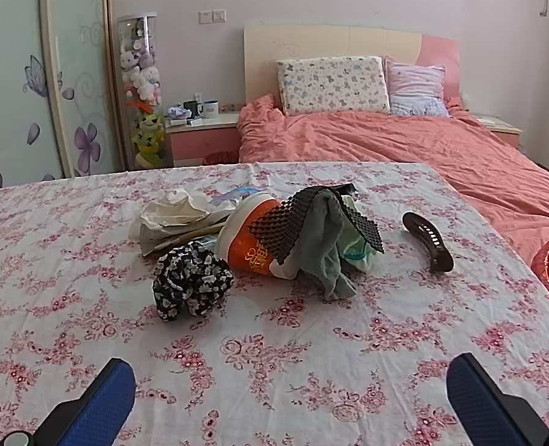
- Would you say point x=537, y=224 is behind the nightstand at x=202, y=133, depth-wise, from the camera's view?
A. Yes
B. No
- B
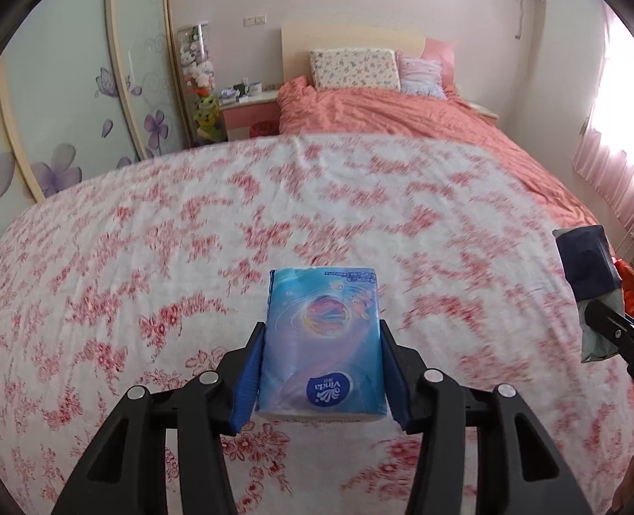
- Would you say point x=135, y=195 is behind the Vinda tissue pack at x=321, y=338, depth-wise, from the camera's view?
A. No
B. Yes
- B
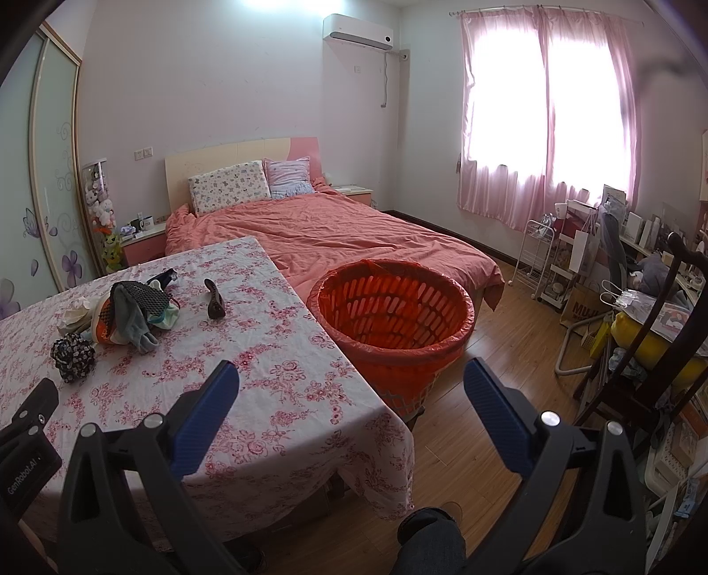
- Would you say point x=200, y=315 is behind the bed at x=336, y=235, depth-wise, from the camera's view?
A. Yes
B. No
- B
